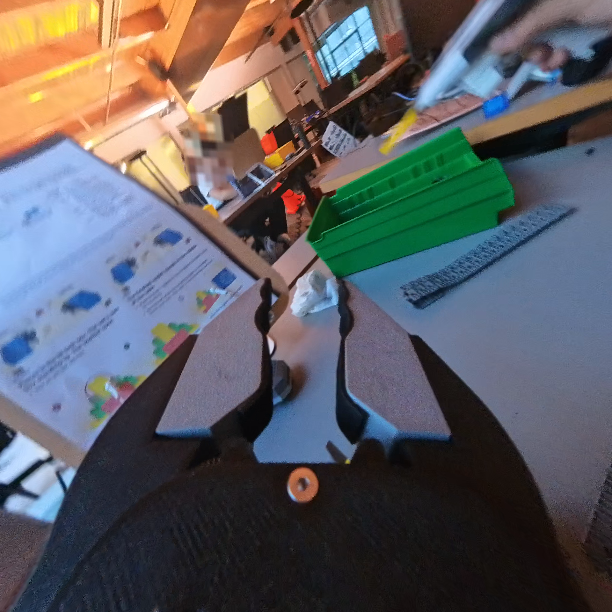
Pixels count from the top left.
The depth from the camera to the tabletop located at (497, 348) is 25.3cm.
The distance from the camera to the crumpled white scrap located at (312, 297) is 44.7cm.
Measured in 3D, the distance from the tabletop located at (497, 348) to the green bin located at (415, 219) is 22.0cm.
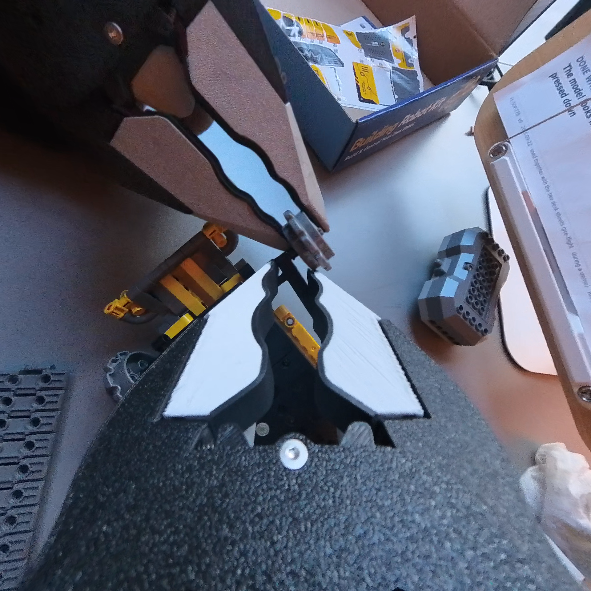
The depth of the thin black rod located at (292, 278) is 14.3cm.
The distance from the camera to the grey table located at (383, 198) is 26.2cm.
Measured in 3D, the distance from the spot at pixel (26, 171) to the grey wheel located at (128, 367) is 17.4cm.
